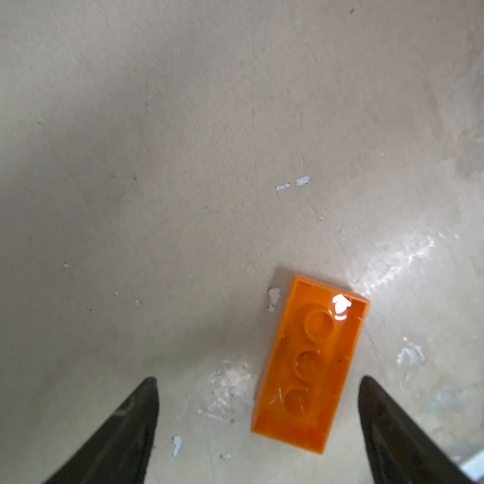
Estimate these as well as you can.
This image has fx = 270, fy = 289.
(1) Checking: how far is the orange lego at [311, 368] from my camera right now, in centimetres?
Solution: 11.2 centimetres
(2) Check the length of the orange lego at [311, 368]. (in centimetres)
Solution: 6.4 centimetres
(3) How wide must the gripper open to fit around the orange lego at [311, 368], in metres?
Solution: 0.032 metres
